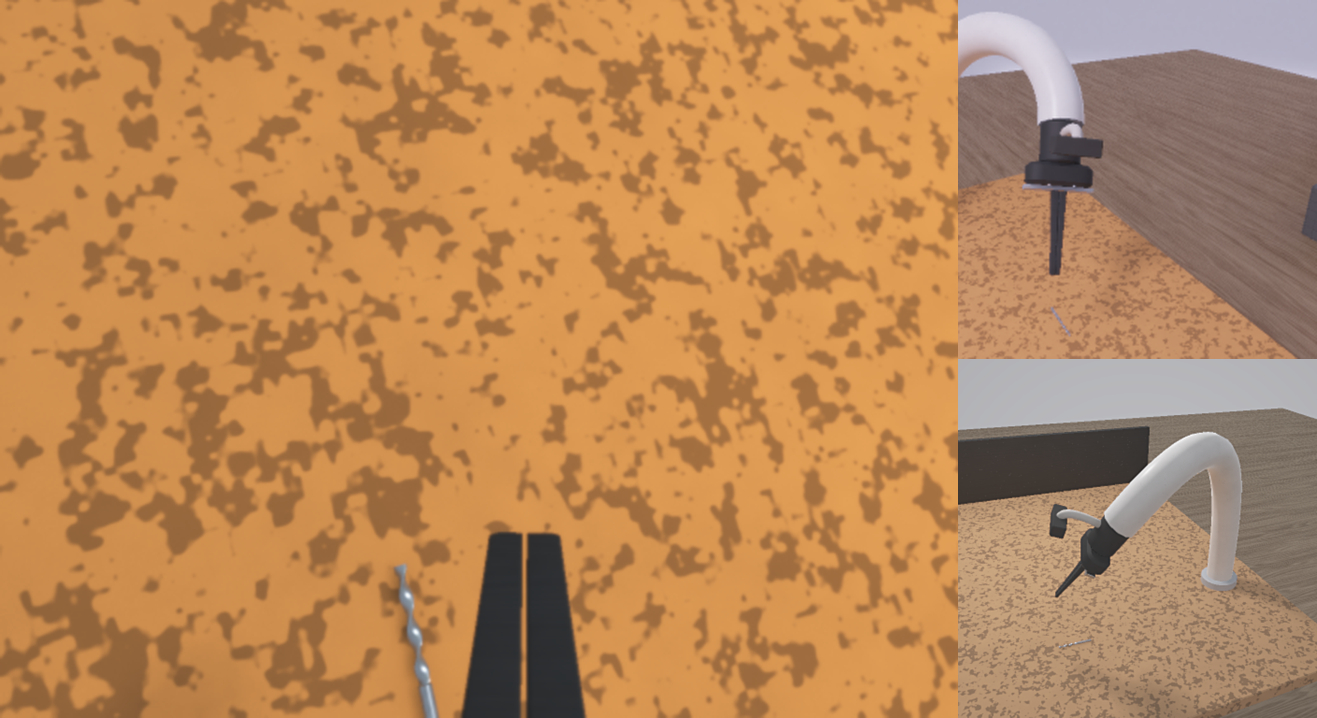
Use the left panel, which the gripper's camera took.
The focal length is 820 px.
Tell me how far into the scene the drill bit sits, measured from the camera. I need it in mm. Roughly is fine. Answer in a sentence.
The drill bit has a depth from the camera of 259 mm.
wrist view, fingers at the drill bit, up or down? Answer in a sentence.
In the camera picture, the vertical way to aim at the drill bit is down.
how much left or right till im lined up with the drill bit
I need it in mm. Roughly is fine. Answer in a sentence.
The left/right gap between the gripper fingers and the drill bit measures 35 mm to the left.
